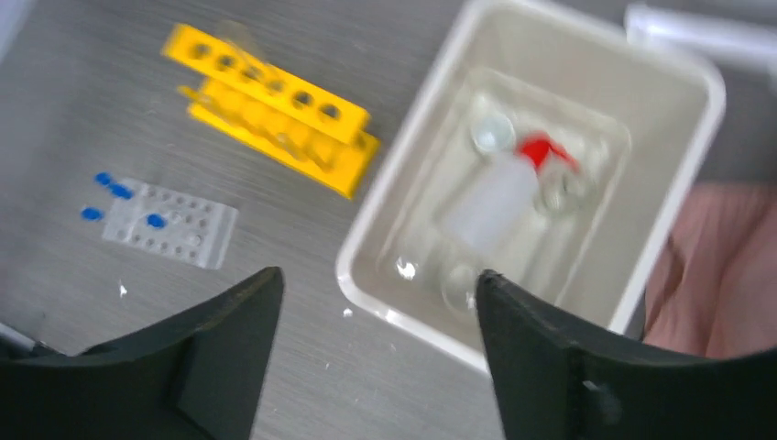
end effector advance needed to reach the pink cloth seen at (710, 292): 12.0 cm
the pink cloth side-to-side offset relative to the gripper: right by 33.7 cm
